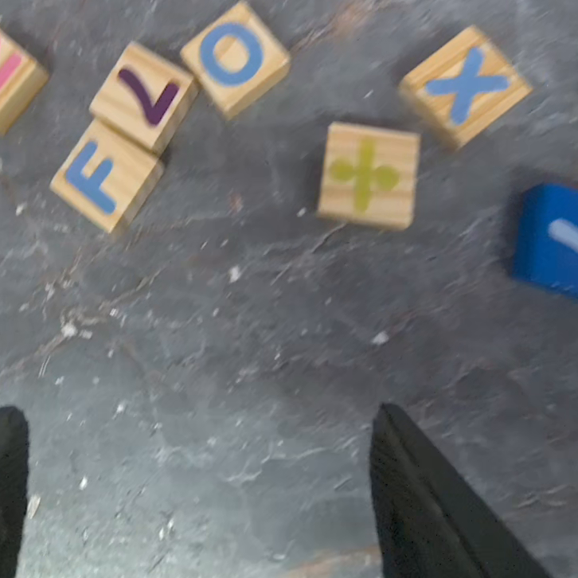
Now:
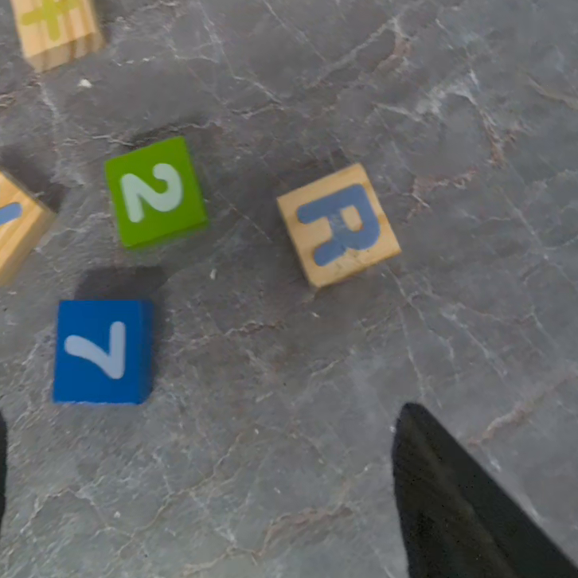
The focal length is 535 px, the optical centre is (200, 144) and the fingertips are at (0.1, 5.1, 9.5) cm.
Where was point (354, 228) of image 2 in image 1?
out of view
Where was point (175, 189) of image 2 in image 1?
out of view
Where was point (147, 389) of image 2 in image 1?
out of view
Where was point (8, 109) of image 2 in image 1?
out of view
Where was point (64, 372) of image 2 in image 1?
[542, 252]
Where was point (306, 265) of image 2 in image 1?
out of view
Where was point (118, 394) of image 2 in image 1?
out of view
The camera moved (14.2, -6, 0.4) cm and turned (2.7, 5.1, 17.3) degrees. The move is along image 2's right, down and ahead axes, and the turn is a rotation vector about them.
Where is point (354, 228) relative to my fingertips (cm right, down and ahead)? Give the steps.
Match in image 1: out of view, so can't triangulate
Estimated depth: about 17.0 cm
Right of the camera: about 4.9 cm
Down from the camera: about 2.5 cm
Offset = (right, down, depth) - fingertips = (4.9, 2.5, 17.0) - (0.1, 5.1, 9.5) = (4.8, -2.6, 7.5) cm
Would closing now pinch that exact spot? no
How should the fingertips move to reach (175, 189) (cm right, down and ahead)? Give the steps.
Match in image 1: out of view, so can't triangulate
Estimated depth: about 18.1 cm
Right of the camera = (x - centre x) * depth / focal length = (175 - 200) * 18.1 / 535 = -0.8 cm
Down from the camera = (y - centre y) * depth / focal length = (189 - 144) * 18.1 / 535 = 1.5 cm
Offset = (right, down, depth) - fingertips = (-0.8, 1.5, 18.1) - (0.1, 5.1, 9.5) = (-0.9, -3.6, 8.6) cm
Would closing now pinch that exact spot? no
